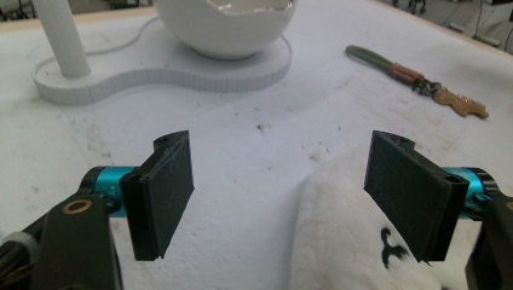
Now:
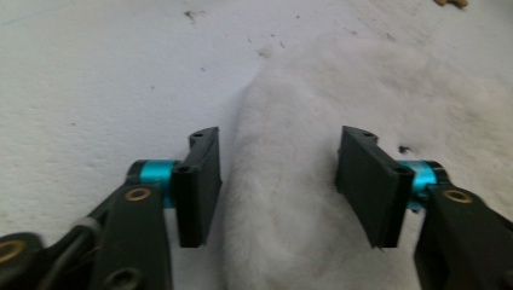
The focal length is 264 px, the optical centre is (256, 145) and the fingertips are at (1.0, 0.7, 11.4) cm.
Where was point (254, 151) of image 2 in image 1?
[309, 231]
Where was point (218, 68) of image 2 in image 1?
[280, 168]
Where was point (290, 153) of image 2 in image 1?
[334, 228]
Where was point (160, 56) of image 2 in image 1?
[240, 158]
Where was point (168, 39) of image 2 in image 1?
[245, 145]
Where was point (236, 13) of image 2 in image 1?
[293, 126]
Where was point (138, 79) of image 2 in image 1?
[225, 174]
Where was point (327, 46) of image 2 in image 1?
[363, 153]
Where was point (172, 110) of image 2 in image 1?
[248, 198]
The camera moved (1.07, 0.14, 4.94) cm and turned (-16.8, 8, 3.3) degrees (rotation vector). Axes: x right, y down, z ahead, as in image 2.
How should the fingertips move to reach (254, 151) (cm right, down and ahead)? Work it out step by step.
Same point in image 1: (309, 231)
Lens distortion: small
Corrected for the turn = (309, 231) rotated by (16.8, -8, -3.3) degrees = (272, 148)
Disparity in x = 272 - 254 = 18 px
Pixels from centre = 272 - 256 = 16 px
Depth = (focal length * move right - pixels from centre * move ahead) / disparity = (264 * 1.07 - 16 * 4.94) / 18 = (282.48 - 79.04) / 18 = 203.44 / 18 = 11.3 cm
Right of the camera = (x - centre x) * depth / focal length = (254 - 256) * 11.3 / 264 = -0.1 cm
Down from the camera = (y - centre y) * depth / focal length = (151 - 145) * 11.3 / 264 = 0.3 cm
From the fingertips = (right, down, depth) - fingertips = (-0.1, 0.3, 11.3) - (1.0, 0.7, 11.4) = (-1.1, -0.4, -0.1) cm
Would the fingertips close on that exact spot? yes
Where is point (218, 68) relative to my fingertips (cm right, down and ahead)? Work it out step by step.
Same point in image 1: (280, 168)
Lens distortion: small
Corrected for the turn = (280, 168) rotated by (16.8, -8, -3.3) degrees = (242, 89)
Disparity in x = 242 - 218 = 24 px
Pixels from centre = 242 - 256 = -14 px
Depth = (focal length * move right - pixels from centre * move ahead) / disparity = (264 * 1.07 - (-14) * 4.94) / 24 = (282.48 - (-69.16)) / 24 = 351.64 / 24 = 14.7 cm
Right of the camera = (x - centre x) * depth / focal length = (218 - 256) * 14.7 / 264 = -2.1 cm
Down from the camera = (y - centre y) * depth / focal length = (68 - 145) * 14.7 / 264 = -4.3 cm
From the fingertips = (right, down, depth) - fingertips = (-2.1, -4.3, 14.7) - (1.0, 0.7, 11.4) = (-3.1, -5.0, 3.3) cm
Would the fingertips close on that exact spot? no
